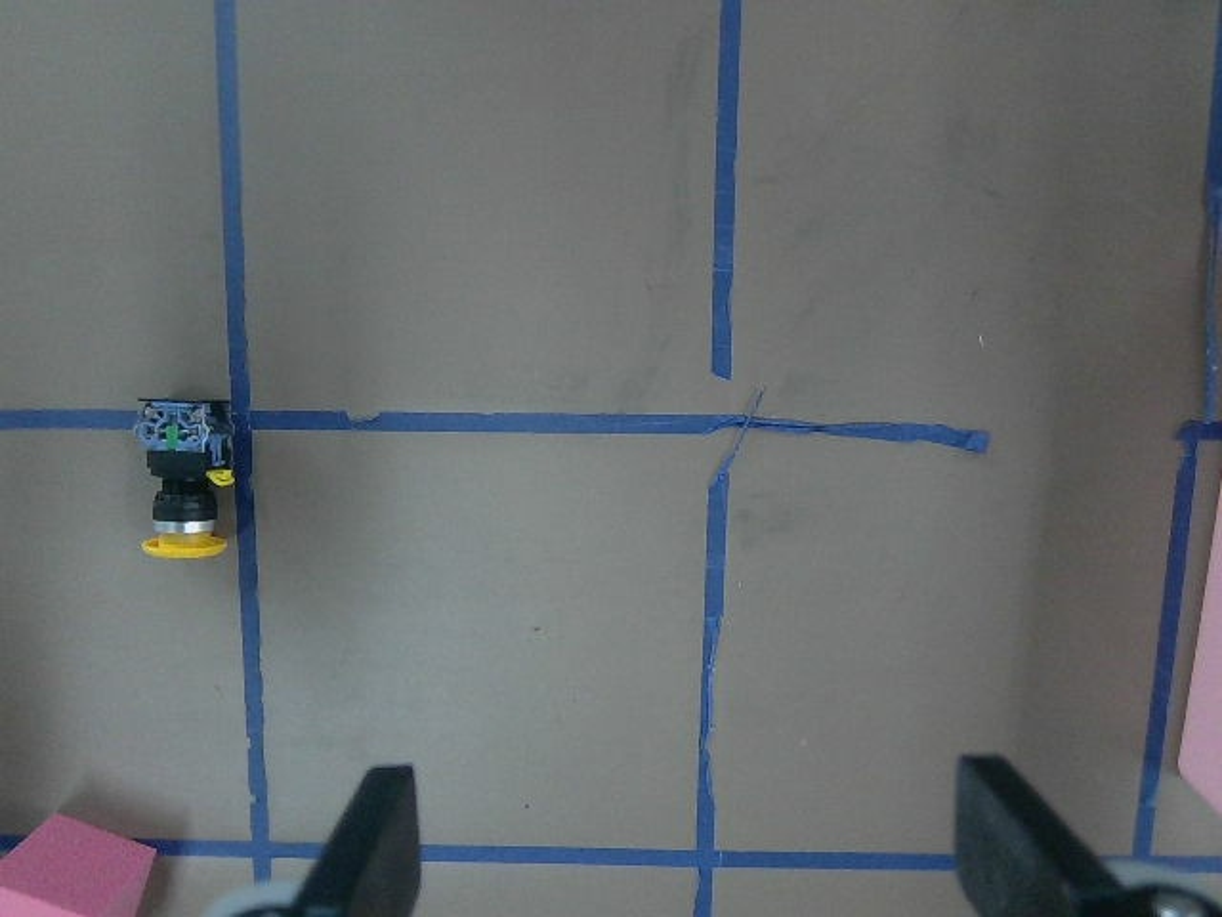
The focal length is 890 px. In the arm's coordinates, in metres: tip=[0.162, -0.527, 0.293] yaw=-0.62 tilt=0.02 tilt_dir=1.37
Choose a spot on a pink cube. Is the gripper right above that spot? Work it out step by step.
Pink cube: at (69, 870)
Spot straight below the gripper: (649, 526)
Gap right in the picture ≈ -0.297 m
Gap up in the picture ≈ -0.164 m
Picture right, in the arm's axes = (cos(yaw), sin(yaw)) = (cos(-0.62), sin(-0.62)) = (0.814, -0.581)
Picture up, in the arm's axes = (-sin(yaw), cos(yaw)) = (0.581, 0.814)
Move = gap right * picture right + gap up * picture up = -0.297 * (0.814, -0.581) + (-0.164) * (0.581, 0.814) = (-0.337, 0.039) m
New position = tip + move = (0.162, -0.527) + (-0.337, 0.039) = (-0.175, -0.488) m
Length of the move = sqrt((-0.337)^2 + 0.039^2) = 0.339 m
Lined up (within 0.02 m)? 0.339 >= 0.02, so no
